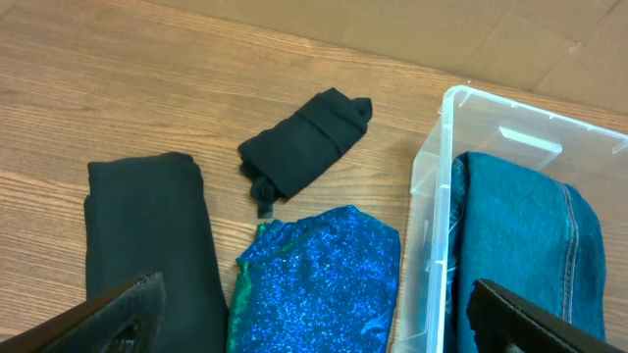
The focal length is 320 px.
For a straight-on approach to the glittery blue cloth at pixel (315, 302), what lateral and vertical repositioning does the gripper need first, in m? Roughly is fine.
0.00 to the right, then 0.18 down

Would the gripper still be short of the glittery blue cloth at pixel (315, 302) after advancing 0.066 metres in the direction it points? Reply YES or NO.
YES

